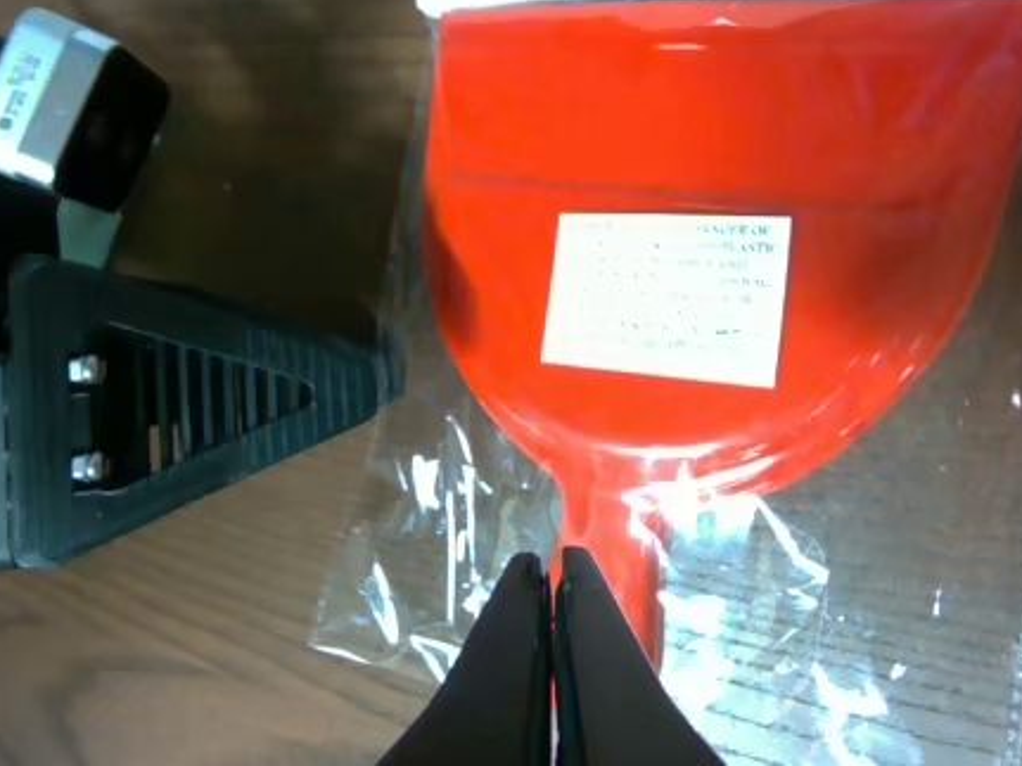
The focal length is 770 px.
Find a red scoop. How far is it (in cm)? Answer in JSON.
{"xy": [826, 112], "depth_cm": 18.0}
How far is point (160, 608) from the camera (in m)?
0.303
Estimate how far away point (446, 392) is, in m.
0.248
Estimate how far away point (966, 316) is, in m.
0.183
